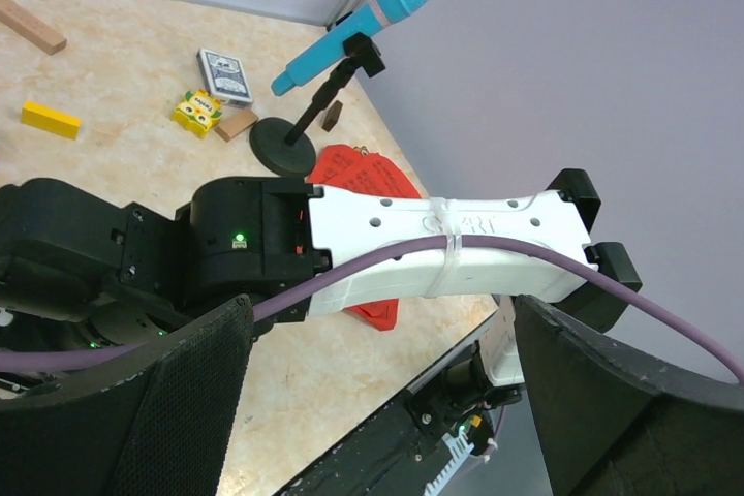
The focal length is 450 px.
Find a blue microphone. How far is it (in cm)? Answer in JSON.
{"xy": [314, 62], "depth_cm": 55.1}
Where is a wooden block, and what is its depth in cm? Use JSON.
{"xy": [47, 33], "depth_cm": 52.4}
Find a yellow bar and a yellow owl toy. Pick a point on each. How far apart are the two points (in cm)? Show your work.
Yellow bar: at (43, 118), depth ≈ 47.0 cm
Yellow owl toy: at (195, 113), depth ≈ 60.5 cm
Offset across the image ≈ 11.5 cm
Depth offset = 60.5 - 47.0 = 13.5 cm
Straight-line distance = sqrt(offset across the image^2 + depth offset^2) = sqrt(11.5^2 + 13.5^2) = 17.7 cm
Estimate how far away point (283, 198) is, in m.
0.250
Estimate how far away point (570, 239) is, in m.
0.281
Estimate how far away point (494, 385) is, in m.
0.565
